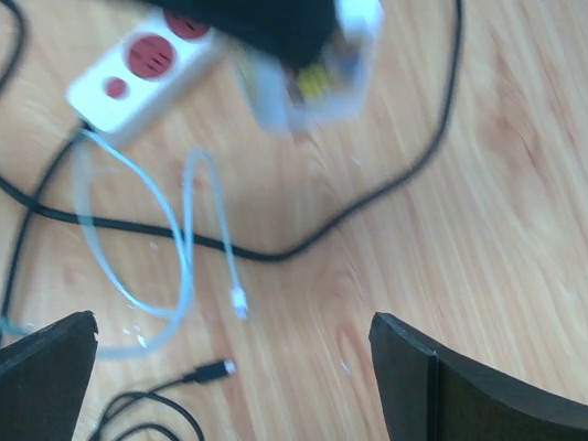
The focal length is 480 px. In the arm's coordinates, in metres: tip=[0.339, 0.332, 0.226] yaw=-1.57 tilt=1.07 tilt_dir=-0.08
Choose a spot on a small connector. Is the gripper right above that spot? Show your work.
Small connector: at (217, 369)
Where the gripper would land: (198, 343)
Gap right in the picture ≈ 0.014 m
Gap up in the picture ≈ -0.018 m
Picture right, in the arm's axes = (cos(yaw), sin(yaw)) = (cos(-1.57), sin(-1.57)) = (0.001, -1.000)
Picture up, in the arm's axes = (-sin(yaw), cos(yaw)) = (1.000, 0.001)
Move = gap right × picture right + gap up × picture up = 0.014 × (0.001, -1.000) + (-0.018) × (1.000, 0.001) = (-0.018, -0.014) m
New position = tip + move = (0.339, 0.332) + (-0.018, -0.014) = (0.321, 0.318) m
Length of the move = √((-0.018)² + (-0.014)²) = 0.023 m
Lined up (within 0.02 m)? 0.023 ≥ 0.02, so no
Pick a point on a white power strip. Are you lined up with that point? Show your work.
White power strip: at (166, 54)
Where the gripper would land: (198, 343)
Gap right in the picture ≈ -0.032 m
Gap up in the picture ≈ 0.208 m
Picture right, in the arm's axes = (cos(yaw), sin(yaw)) = (cos(-1.57), sin(-1.57)) = (0.001, -1.000)
Picture up, in the arm's axes = (-sin(yaw), cos(yaw)) = (1.000, 0.001)
Move = gap right × picture right + gap up × picture up = -0.032 × (0.001, -1.000) + 0.208 × (1.000, 0.001) = (0.208, 0.032) m
New position = tip + move = (0.339, 0.332) + (0.208, 0.032) = (0.547, 0.364) m
Length of the move = √(0.208² + 0.032²) = 0.210 m
Lined up (within 0.02 m)? 0.210 ≥ 0.02, so no
